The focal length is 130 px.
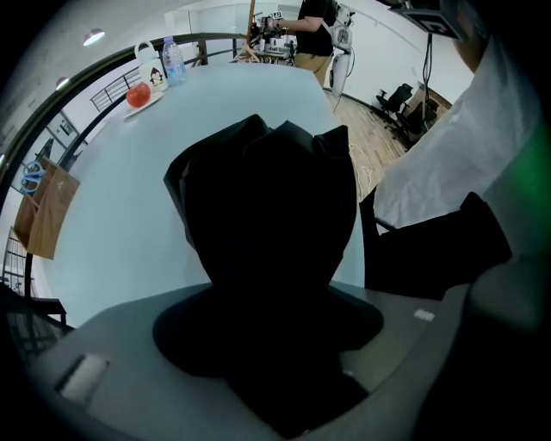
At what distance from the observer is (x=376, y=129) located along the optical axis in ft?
5.83

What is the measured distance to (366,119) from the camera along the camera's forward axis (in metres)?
1.87

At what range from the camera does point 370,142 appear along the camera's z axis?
1.51 metres

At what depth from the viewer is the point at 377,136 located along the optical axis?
1653mm

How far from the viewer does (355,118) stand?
1764 mm

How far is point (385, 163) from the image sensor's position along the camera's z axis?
1372 mm

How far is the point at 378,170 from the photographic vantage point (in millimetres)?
1280

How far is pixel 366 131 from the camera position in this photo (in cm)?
163.5
